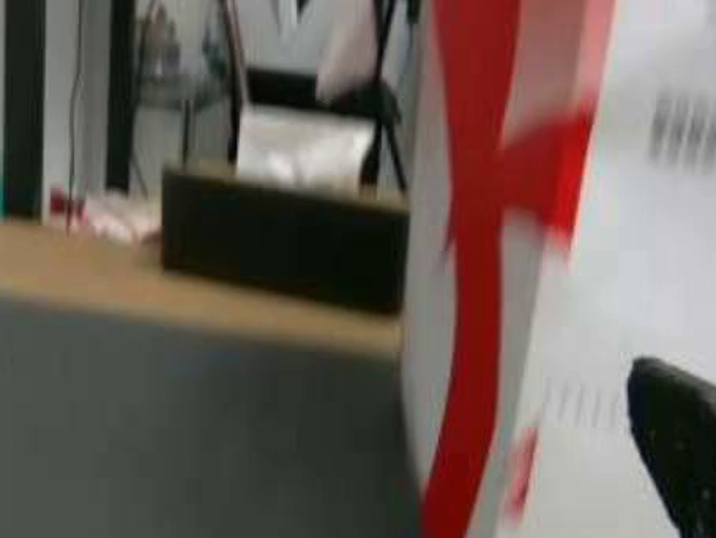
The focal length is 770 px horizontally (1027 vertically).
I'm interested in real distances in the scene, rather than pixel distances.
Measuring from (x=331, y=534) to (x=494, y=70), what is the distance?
17.8 centimetres

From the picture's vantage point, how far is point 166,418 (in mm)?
433

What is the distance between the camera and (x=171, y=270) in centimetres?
70.2

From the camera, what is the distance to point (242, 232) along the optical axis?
68.4 centimetres

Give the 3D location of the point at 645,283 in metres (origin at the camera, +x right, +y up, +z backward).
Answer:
(0.078, -0.004, -0.225)

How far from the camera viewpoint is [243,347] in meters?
0.56

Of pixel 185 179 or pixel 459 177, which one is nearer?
pixel 459 177

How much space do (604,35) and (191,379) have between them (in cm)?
34.0

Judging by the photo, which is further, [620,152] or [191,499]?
[191,499]

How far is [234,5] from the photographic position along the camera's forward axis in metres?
2.65

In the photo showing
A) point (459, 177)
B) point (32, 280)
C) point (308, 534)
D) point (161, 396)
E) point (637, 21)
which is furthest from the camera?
point (32, 280)

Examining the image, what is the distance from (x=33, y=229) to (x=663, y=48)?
69.8 cm

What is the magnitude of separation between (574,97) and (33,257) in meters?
0.58

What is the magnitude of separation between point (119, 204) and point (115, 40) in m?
0.23

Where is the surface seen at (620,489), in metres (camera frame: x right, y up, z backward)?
(0.075, -0.049, -0.233)

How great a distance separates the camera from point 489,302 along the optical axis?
26.1cm

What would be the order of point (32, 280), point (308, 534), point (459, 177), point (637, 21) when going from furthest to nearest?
point (32, 280) → point (308, 534) → point (459, 177) → point (637, 21)

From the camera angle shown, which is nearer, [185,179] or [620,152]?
[620,152]

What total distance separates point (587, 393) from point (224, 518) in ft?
0.62

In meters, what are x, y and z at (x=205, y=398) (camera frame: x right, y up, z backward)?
(-0.097, -0.061, -0.470)

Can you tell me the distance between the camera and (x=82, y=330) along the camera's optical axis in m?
0.53

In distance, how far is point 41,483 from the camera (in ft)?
1.14

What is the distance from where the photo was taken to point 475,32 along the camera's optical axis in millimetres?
287
